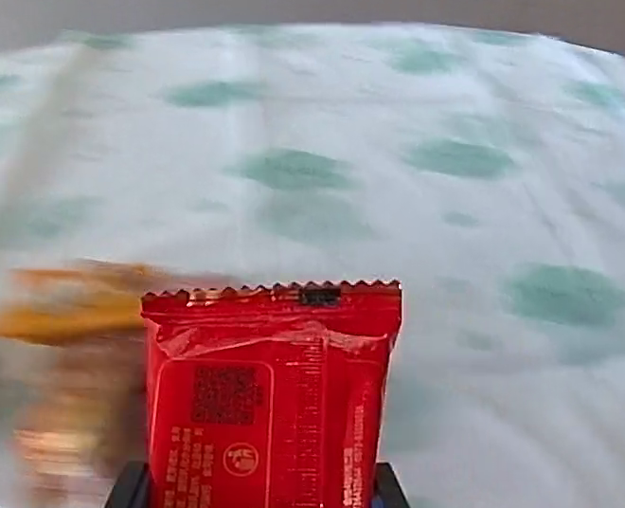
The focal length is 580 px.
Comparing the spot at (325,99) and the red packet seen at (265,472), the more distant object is the spot at (325,99).
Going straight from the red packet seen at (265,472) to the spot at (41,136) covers 33.7cm.
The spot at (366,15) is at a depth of 114.1cm.
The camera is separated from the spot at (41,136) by 36.6cm.
